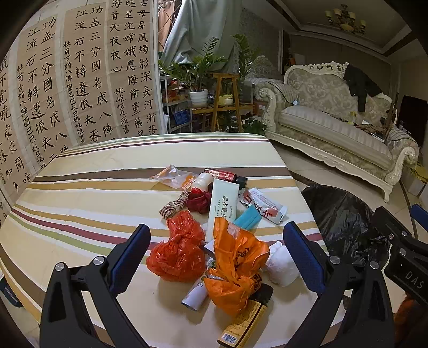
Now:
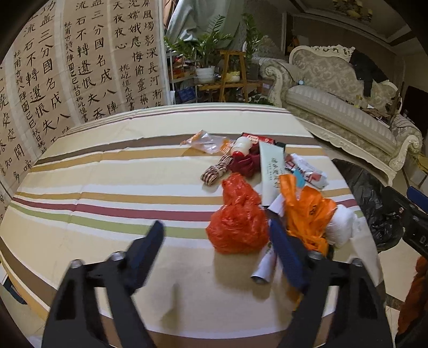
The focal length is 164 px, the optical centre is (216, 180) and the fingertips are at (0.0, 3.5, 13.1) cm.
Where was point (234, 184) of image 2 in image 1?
[178, 222]
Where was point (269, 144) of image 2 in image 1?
[224, 182]
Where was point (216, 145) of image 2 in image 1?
[179, 181]
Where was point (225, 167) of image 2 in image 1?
[182, 203]
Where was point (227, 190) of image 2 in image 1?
[170, 228]
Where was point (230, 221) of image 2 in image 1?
[161, 255]
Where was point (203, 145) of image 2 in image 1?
[170, 179]
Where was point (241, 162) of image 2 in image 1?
[196, 200]
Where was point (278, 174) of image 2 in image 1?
[226, 212]
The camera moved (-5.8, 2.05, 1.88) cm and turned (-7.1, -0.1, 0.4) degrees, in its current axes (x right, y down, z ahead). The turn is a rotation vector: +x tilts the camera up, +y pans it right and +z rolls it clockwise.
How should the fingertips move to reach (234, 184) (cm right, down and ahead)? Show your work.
Match in image 1: (178, 222)
Lens distortion: small
Corrected for the turn = (178, 222) rotated by (7.1, 0.1, -0.4) degrees = (179, 201)
Disparity in x = 179 - 234 = -55 px
Pixels from centre = 179 - 216 = -37 px
Depth = (focal length * move right - pixels from centre * move ahead) / disparity = (164 * (-5.8) - (-37) * 1.88) / (-55) = (-951.2 - (-69.56)) / (-55) = -881.64 / (-55) = 16.0 cm
Right of the camera = (x - centre x) * depth / focal length = (234 - 216) * 16.0 / 164 = 1.8 cm
Down from the camera = (y - centre y) * depth / focal length = (184 - 180) * 16.0 / 164 = 0.4 cm
Offset = (right, down, depth) - fingertips = (1.8, 0.4, 16.0) - (0.0, 3.5, 13.1) = (1.8, -3.1, 2.9) cm
Between the fingers? no
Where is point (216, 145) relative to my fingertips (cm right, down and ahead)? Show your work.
Match in image 1: (179, 181)
Lens distortion: small
Corrected for the turn = (179, 181) rotated by (7.1, 0.1, -0.4) degrees = (179, 161)
Disparity in x = 179 - 216 = -37 px
Pixels from centre = 179 - 216 = -37 px
Depth = (focal length * move right - pixels from centre * move ahead) / disparity = (164 * (-5.8) - (-37) * 1.88) / (-37) = (-951.2 - (-69.56)) / (-37) = -881.64 / (-37) = 23.8 cm
Right of the camera = (x - centre x) * depth / focal length = (216 - 216) * 23.8 / 164 = 0.0 cm
Down from the camera = (y - centre y) * depth / focal length = (145 - 180) * 23.8 / 164 = -5.1 cm
Offset = (right, down, depth) - fingertips = (0.0, -5.1, 23.8) - (0.0, 3.5, 13.1) = (0.0, -8.6, 10.7) cm
Between the fingers? no
